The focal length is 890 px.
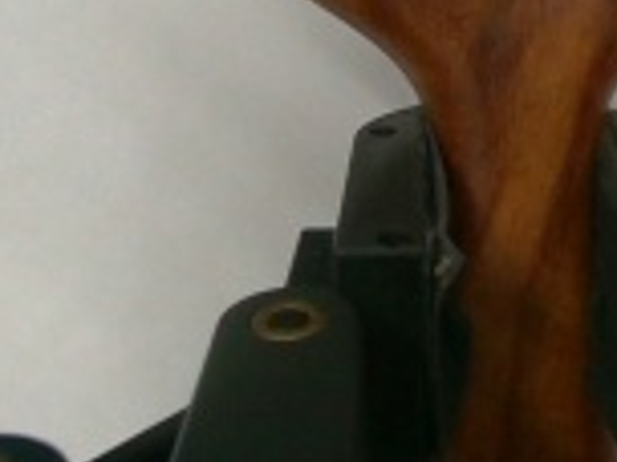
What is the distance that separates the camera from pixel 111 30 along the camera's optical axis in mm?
202

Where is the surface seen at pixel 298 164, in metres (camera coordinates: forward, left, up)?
(0.188, 0.002, 0.014)

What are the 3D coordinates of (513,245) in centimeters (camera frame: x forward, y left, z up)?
(7.8, -1.8, -0.1)

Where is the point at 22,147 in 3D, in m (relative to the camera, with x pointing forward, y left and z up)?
(0.193, 0.059, 0.018)

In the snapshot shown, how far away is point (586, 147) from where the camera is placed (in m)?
0.078

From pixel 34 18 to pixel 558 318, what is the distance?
6.36 inches

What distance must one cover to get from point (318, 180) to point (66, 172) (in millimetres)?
52

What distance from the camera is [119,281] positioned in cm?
18.2

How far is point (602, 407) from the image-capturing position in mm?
76

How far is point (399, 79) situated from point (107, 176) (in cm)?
6.5

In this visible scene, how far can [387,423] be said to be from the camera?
2.70 inches

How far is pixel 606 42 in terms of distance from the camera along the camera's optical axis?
77 mm

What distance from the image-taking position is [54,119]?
19.5cm

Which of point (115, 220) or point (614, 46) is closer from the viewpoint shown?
point (614, 46)

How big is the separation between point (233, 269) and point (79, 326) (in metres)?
0.031

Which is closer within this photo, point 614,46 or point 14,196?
point 614,46

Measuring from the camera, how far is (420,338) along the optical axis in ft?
0.218

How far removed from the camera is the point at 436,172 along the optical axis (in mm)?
79

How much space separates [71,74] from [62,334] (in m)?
0.057
